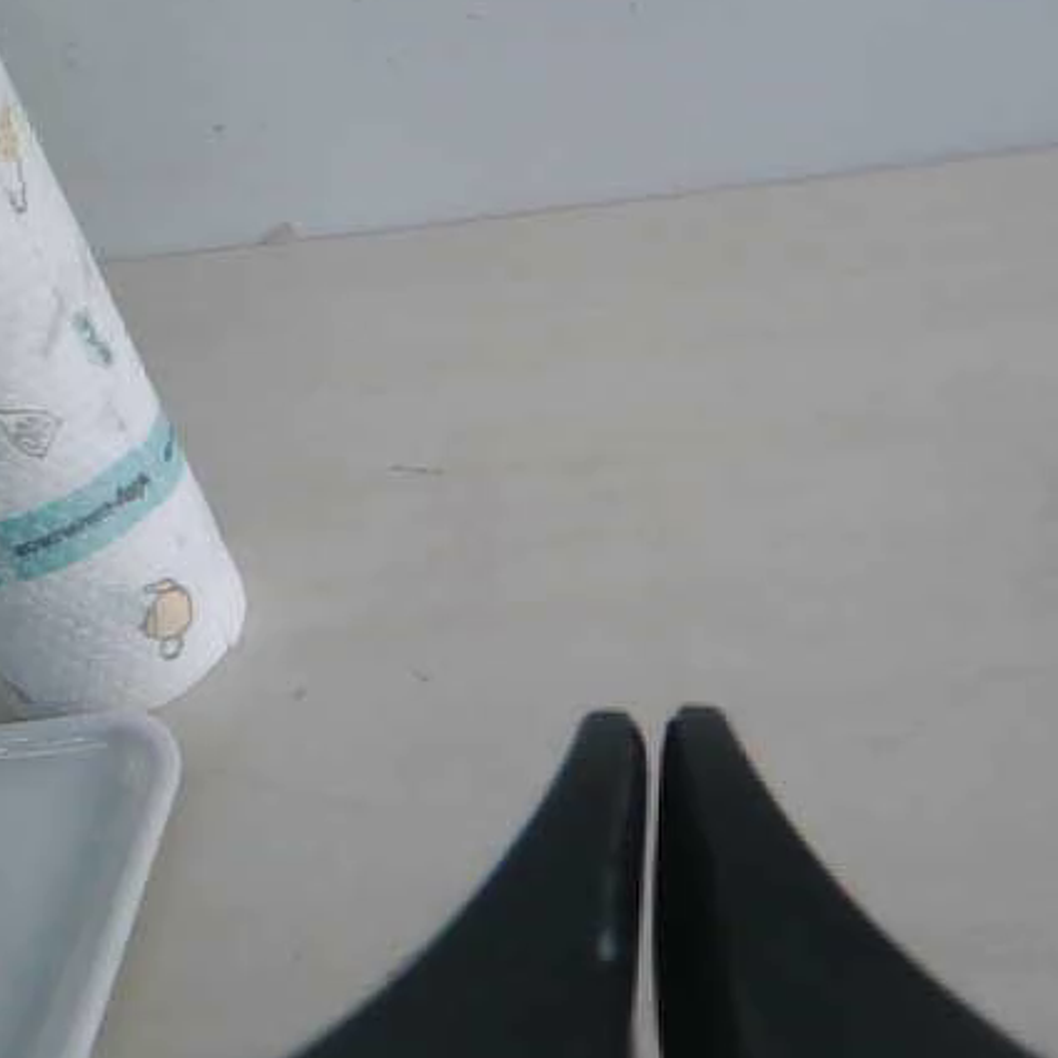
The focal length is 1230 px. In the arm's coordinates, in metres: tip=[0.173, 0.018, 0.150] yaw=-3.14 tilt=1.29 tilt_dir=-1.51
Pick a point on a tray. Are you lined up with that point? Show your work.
Tray: at (8, 912)
Going straight down, the gripper lands: below the image
Offset right in the image: about -0.207 m
Offset up in the image: about 0.121 m
Image right, in the arm's axes = (cos(yaw), sin(yaw)) = (cos(-3.14), sin(-3.14)) = (-1.000, -0.002)
Image up, in the arm's axes = (-sin(yaw), cos(yaw)) = (0.002, -1.000)
Move = offset right * image right + offset up * image up = -0.207 * (-1.000, -0.002) + 0.121 * (0.002, -1.000) = (0.207, -0.121) m
Goal = tip + move = (0.173, 0.018) + (0.207, -0.121) = (0.380, -0.103) m
Length of the move = sqrt(0.207^2 + (-0.121)^2) = 0.240 m
Lined up (within 0.02 m)? 0.240 >= 0.02, so no
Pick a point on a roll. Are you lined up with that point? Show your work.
Roll: at (18, 397)
Going straight down, the gripper lands: below the image
Offset right in the image: about -0.183 m
Offset up in the image: about 0.199 m
Image right, in the arm's axes = (cos(yaw), sin(yaw)) = (cos(-3.14), sin(-3.14)) = (-1.000, -0.002)
Image up, in the arm's axes = (-sin(yaw), cos(yaw)) = (0.002, -1.000)
Move = offset right * image right + offset up * image up = -0.183 * (-1.000, -0.002) + 0.199 * (0.002, -1.000) = (0.183, -0.199) m
Goal = tip + move = (0.173, 0.018) + (0.183, -0.199) = (0.356, -0.181) m
Length of the move = sqrt(0.183^2 + (-0.199)^2) = 0.270 m
Lined up (within 0.02 m)? 0.270 >= 0.02, so no
